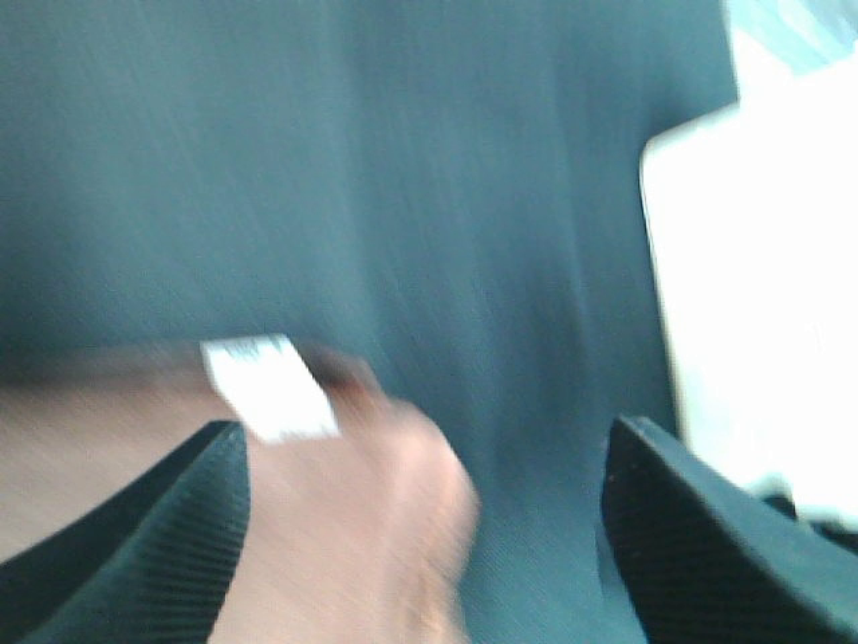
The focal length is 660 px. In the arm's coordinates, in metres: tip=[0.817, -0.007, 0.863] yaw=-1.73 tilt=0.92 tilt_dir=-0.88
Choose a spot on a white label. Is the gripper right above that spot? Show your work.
White label: at (268, 385)
Where the gripper would land: (151, 471)
Error right in the picture ≈ 0.039 m
Error up in the picture ≈ 0.032 m
Picture right, in the arm's axes = (cos(yaw), sin(yaw)) = (cos(-1.73), sin(-1.73)) = (-0.159, -0.987)
Picture up, in the arm's axes = (-sin(yaw), cos(yaw)) = (0.987, -0.159)
Move = error right × picture right + error up × picture up = 0.039 × (-0.159, -0.987) + 0.032 × (0.987, -0.159) = (0.025, -0.044) m
Target = tip + move = (0.817, -0.007) + (0.025, -0.044) = (0.842, -0.051) m
Distance to move = √(0.025² + (-0.044)²) = 0.051 m
Lined up (within 0.02 m)? 0.051 ≥ 0.02, so no
